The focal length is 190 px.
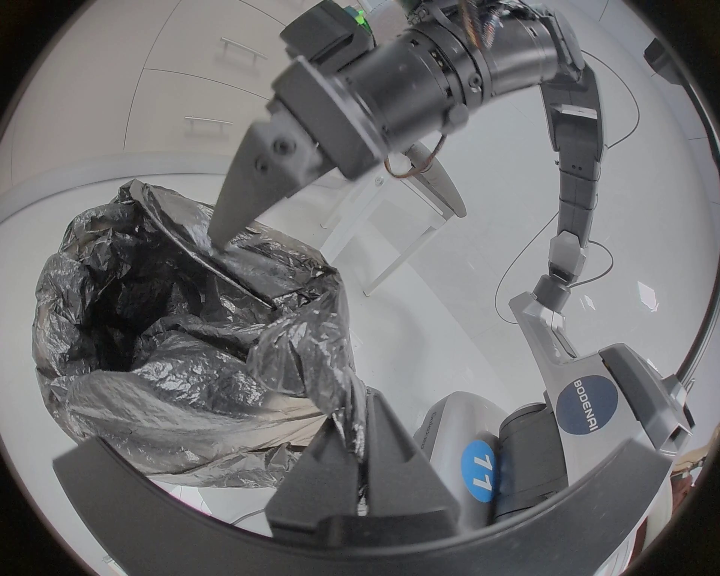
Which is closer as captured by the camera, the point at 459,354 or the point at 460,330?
the point at 459,354

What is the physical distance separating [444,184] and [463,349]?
1.05 metres

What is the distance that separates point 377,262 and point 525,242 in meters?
0.88

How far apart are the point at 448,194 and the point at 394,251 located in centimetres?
92.0

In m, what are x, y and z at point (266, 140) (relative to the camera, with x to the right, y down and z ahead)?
(-0.029, -0.045, 0.047)

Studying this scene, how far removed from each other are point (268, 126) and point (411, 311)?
0.92 metres

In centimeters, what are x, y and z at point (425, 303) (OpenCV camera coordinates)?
(37.9, 8.9, 107.4)

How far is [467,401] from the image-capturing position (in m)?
0.31

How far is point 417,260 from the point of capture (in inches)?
49.68

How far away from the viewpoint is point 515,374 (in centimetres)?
112.3

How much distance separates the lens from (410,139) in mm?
77

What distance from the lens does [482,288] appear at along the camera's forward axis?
3.633 ft

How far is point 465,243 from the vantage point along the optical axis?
108.0 cm

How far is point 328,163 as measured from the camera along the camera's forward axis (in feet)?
0.21

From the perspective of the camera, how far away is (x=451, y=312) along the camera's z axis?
1258mm

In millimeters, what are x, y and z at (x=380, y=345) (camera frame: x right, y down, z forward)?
(68, 189, 620)

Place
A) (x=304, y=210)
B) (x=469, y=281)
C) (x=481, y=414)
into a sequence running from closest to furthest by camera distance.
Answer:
(x=481, y=414) → (x=304, y=210) → (x=469, y=281)

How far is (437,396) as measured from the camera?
25.23 inches

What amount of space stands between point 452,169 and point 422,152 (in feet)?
3.31

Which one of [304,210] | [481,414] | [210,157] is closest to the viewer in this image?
[481,414]

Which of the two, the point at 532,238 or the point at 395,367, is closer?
the point at 395,367

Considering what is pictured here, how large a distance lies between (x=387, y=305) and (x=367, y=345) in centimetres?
26.3

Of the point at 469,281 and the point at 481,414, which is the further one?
the point at 469,281
